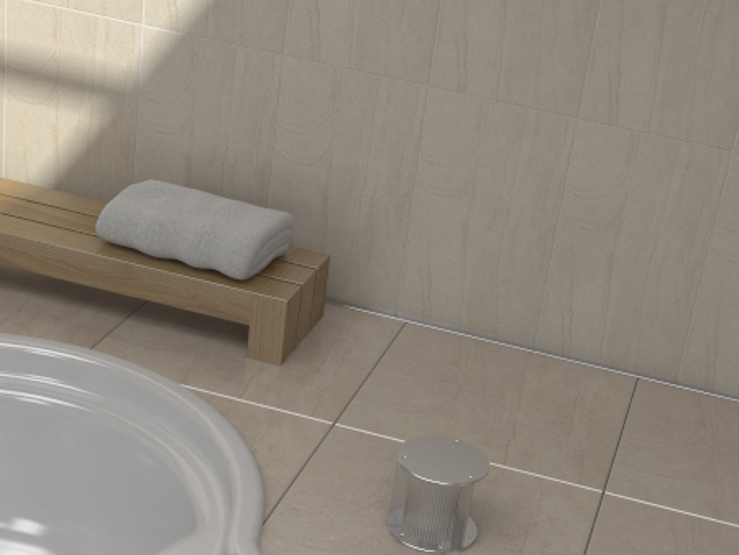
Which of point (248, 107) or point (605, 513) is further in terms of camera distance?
point (248, 107)

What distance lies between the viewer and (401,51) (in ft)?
9.46

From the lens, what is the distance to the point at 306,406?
2.68 metres

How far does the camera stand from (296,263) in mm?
2930

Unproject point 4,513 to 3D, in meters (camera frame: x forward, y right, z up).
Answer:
(2.80, -0.69, -0.45)

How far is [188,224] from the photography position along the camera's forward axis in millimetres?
2831

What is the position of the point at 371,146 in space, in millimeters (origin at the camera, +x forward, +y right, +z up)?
(2972, 7, 263)

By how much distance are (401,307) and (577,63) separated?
65cm

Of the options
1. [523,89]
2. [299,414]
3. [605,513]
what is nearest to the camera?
[605,513]

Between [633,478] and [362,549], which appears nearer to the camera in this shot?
[362,549]

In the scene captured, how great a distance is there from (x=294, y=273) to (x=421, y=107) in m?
0.41

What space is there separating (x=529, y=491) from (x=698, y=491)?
0.32 m

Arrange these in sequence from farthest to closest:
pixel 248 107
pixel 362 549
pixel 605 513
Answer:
pixel 248 107
pixel 605 513
pixel 362 549

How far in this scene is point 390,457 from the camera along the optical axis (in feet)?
8.35

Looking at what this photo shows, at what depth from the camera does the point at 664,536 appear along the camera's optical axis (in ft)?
7.91

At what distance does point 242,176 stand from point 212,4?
0.36m

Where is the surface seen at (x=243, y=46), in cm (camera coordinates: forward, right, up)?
(298, -25, 46)

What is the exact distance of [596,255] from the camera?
9.55ft

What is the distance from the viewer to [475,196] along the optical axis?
9.66ft

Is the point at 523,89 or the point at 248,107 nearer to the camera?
the point at 523,89

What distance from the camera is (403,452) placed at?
2305 millimetres

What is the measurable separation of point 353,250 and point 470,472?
89cm

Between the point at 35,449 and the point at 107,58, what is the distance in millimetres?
843
